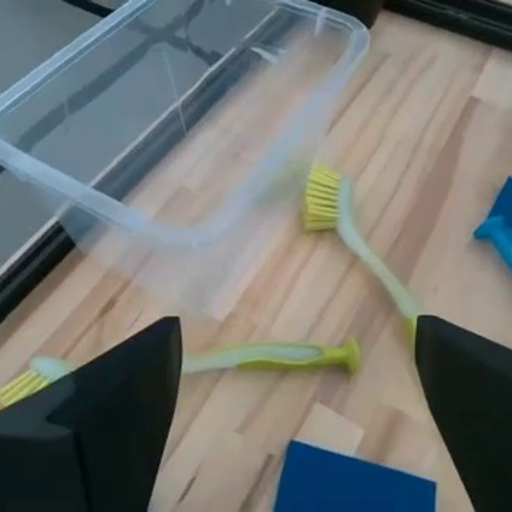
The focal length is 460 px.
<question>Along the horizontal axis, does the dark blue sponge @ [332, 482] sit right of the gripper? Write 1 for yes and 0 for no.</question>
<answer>1</answer>
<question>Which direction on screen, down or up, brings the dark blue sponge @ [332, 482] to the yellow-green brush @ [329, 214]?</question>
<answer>Up</answer>
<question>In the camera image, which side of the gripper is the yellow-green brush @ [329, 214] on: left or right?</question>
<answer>Right</answer>
